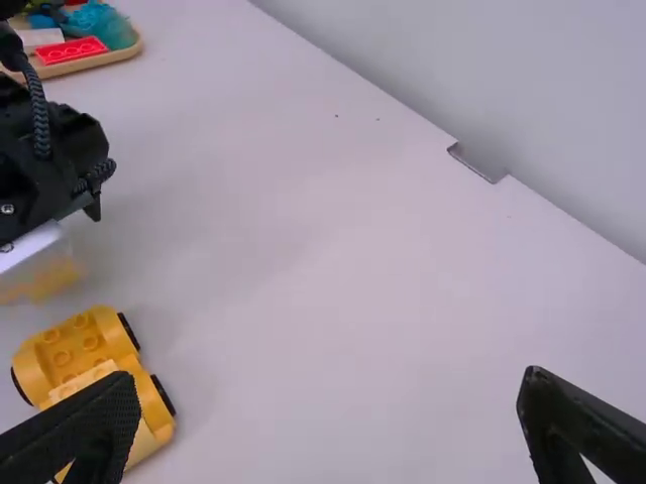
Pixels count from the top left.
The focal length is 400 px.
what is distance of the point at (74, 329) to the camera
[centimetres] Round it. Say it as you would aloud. Twenty-three centimetres
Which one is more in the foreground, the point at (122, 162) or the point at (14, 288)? The point at (14, 288)
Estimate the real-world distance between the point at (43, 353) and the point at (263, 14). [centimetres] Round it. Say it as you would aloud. Fifty-four centimetres
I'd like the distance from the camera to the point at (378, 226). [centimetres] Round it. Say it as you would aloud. Thirty-five centimetres
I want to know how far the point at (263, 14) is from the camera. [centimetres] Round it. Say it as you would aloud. Fifty-eight centimetres
